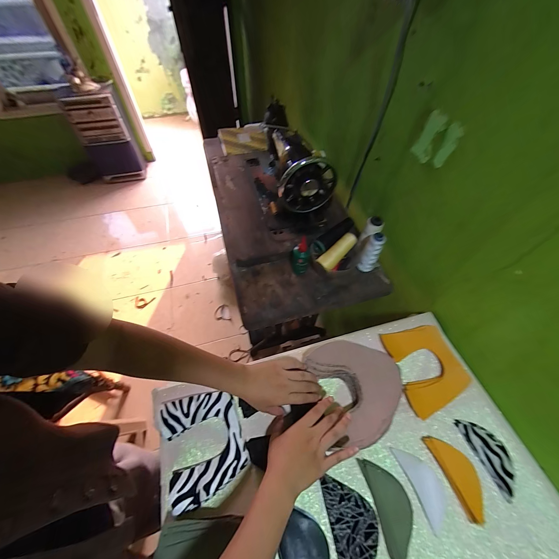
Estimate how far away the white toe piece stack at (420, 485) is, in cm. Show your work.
Endpoints: (392, 448), (438, 536)
True size ≈ 16.0 cm
Apparent size = sqrt((438 - 392)^2 + (536 - 448)^2) = 99 px
Focal length ≈ 240 px
Depth = focal length * true size / apparent size = 240 * 16.0 / 99 = 38.8 cm
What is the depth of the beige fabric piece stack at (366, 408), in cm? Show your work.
Endpoints: (332, 341), (378, 441)
True size ≈ 20.6 cm
Apparent size = sqrt((378 - 332)^2 + (441 - 341)^2) = 110 px
Depth = focal length * true size / apparent size = 240 * 20.6 / 110 = 44.9 cm
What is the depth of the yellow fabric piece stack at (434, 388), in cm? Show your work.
Endpoints: (381, 334), (433, 414)
True size ≈ 19.2 cm
Apparent size = sqrt((433 - 381)^2 + (414 - 334)^2) = 95 px
Depth = focal length * true size / apparent size = 240 * 19.2 / 95 = 48.5 cm
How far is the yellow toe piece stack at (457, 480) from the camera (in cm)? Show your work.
Endpoints: (429, 436), (482, 525)
True size ≈ 16.9 cm
Apparent size = sqrt((482 - 429)^2 + (525 - 436)^2) = 104 px
Depth = focal length * true size / apparent size = 240 * 16.9 / 104 = 39.0 cm
